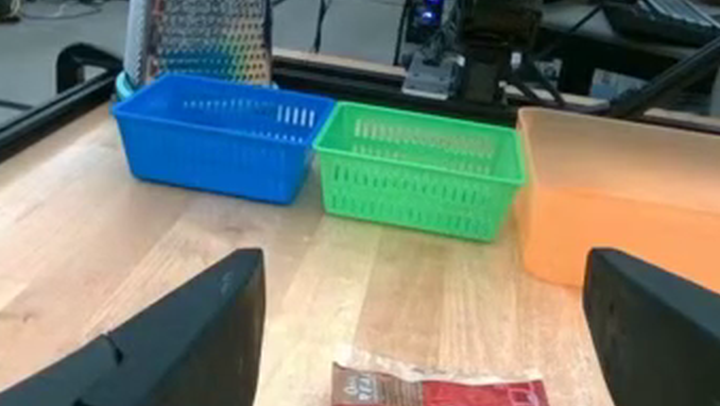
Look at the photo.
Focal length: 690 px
Q: Judging from the image, how far is the spot at pixel 164,319 from the spot at pixel 436,345 in cm?
A: 32.6 cm
Q: how far away is the spot at pixel 249,32 from the camera in this shot
(in cm)
A: 63.9 cm
Q: How far into the scene is the spot at pixel 98,345, counting from the camera in cm?
A: 7.5 cm
Q: Can you tell how far the spot at pixel 551,96 is from the camera in cm?
A: 79.5 cm
Q: Which one is deeper in the image, the spot at pixel 610,404 or the spot at pixel 164,319?
A: the spot at pixel 610,404
Q: What distance is there between the spot at pixel 249,32 and the spot at pixel 610,404 in cm?
A: 44.7 cm
